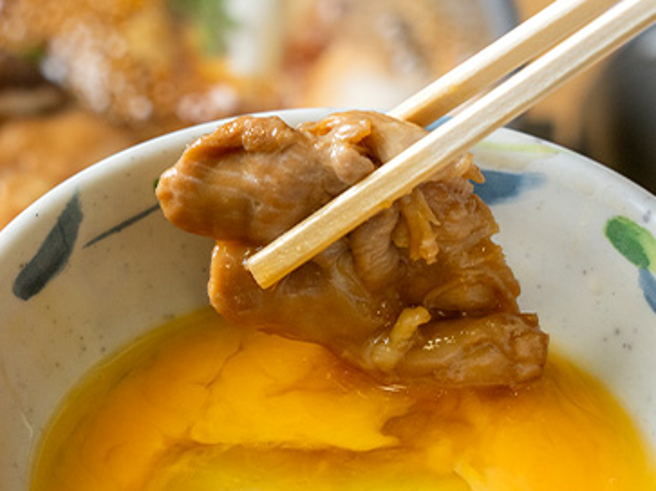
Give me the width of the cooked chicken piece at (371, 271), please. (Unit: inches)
1.3

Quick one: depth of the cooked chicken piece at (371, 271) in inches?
11.0

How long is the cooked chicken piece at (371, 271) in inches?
2.3

